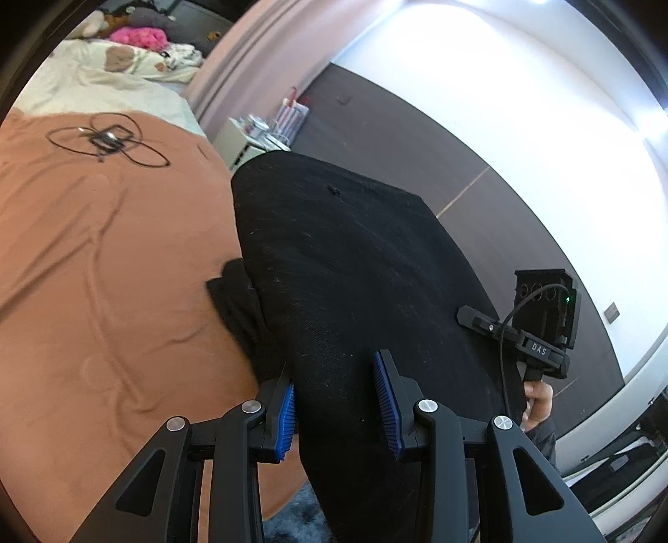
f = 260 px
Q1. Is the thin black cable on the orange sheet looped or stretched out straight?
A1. The cable is lying in loose loops.

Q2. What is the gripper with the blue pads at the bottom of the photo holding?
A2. It is holding a piece of black fabric clothing.

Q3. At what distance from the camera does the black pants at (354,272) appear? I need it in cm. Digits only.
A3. 15.5

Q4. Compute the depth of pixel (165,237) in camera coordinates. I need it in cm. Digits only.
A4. 35.3

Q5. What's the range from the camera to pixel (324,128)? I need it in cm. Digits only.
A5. 127.1

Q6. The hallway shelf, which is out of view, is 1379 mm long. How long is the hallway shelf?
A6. The hallway shelf is 1379 mm long.

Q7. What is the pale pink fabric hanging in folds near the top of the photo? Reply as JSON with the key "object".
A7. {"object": "curtain"}

